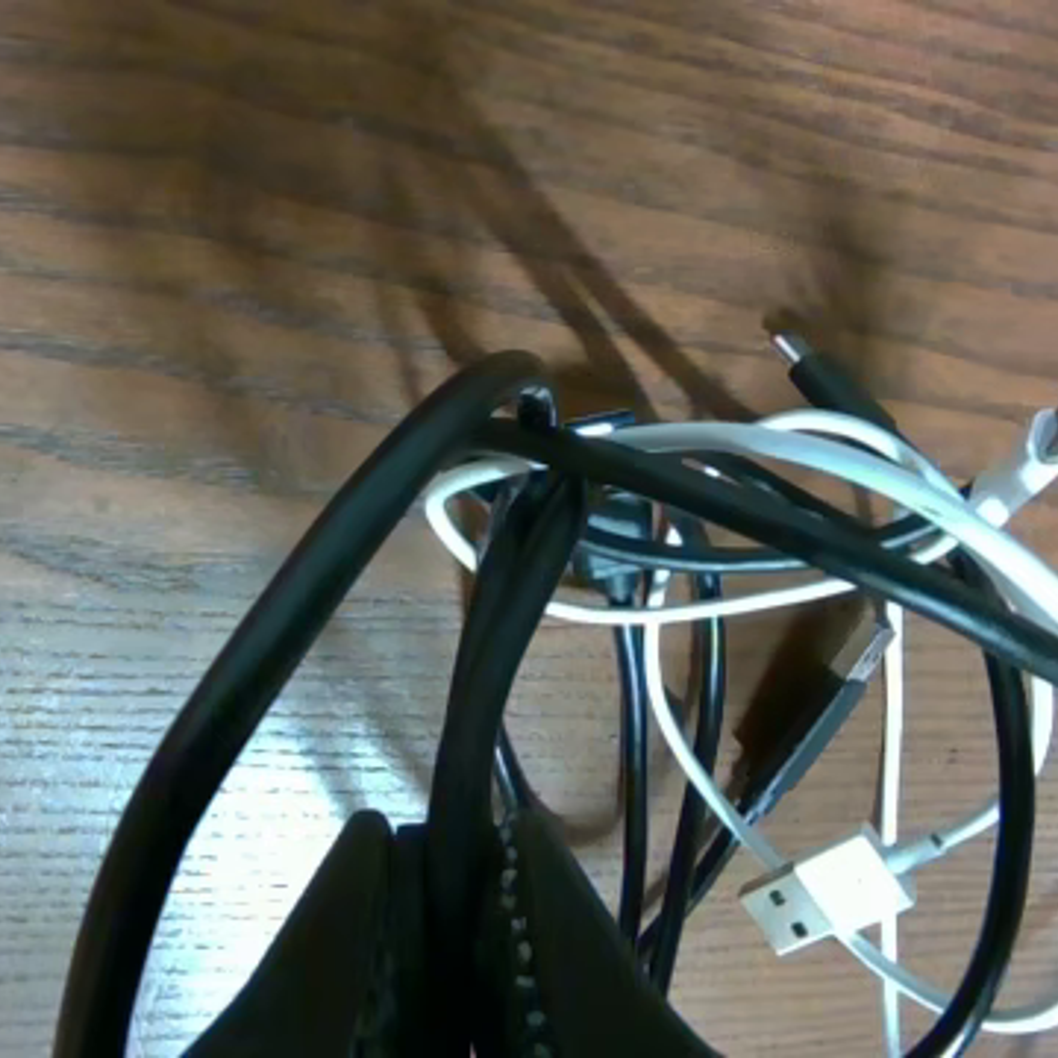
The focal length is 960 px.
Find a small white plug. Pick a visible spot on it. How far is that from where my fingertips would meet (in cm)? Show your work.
Where the fingertips would meet: at (443, 868), depth ≈ 9.5 cm
Small white plug: at (836, 894), depth ≈ 16.6 cm
Ahead = object depth - fingertip depth = 16.6 - 9.5 = 7.1 cm
Right of the fingertips ≈ 6.8 cm
Down from the fingertips ≈ 3.0 cm
Total distance = √(ahead² + right² + down²) = √(7.1² + 6.8² + 3.0²) = 10.3 cm
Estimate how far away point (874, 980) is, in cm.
22.1
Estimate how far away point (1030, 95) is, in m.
0.175
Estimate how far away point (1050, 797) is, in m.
0.219
